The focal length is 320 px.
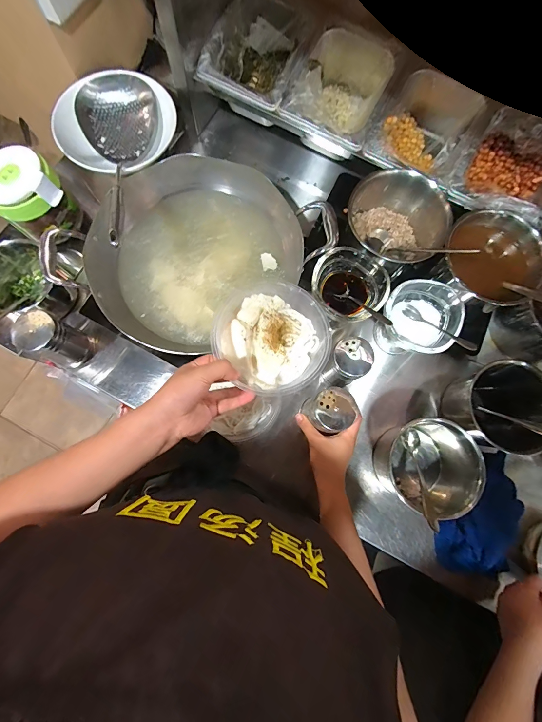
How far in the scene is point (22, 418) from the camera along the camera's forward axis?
1256 mm

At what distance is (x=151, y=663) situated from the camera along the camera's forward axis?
0.160 m

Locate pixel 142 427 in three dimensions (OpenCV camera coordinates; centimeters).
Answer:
(-12.4, 6.5, 31.2)

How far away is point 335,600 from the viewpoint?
0.752 ft

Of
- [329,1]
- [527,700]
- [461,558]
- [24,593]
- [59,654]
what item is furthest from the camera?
[329,1]

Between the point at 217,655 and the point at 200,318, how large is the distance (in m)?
0.490

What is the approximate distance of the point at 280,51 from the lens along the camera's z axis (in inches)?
24.81

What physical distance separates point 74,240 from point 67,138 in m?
0.183

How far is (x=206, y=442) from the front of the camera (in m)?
0.442

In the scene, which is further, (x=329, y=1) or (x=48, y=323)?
(x=329, y=1)

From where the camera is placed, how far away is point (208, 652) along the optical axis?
0.555ft

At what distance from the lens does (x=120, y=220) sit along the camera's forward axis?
1.584 ft

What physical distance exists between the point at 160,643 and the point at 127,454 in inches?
6.81

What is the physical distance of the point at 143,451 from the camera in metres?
0.314

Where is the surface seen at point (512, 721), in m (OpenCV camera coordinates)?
(0.266, 0.397, 0.355)

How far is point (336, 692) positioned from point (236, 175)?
67.5 cm

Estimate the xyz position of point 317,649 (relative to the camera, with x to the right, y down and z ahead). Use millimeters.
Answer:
(27, 168, 188)

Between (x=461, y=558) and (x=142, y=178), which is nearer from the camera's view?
(x=461, y=558)

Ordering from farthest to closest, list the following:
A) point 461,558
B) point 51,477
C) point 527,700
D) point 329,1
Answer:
1. point 329,1
2. point 461,558
3. point 527,700
4. point 51,477

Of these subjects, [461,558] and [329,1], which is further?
[329,1]

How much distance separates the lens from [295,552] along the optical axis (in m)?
0.256

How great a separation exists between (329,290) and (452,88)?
15.89 inches

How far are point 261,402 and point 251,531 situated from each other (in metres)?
0.274
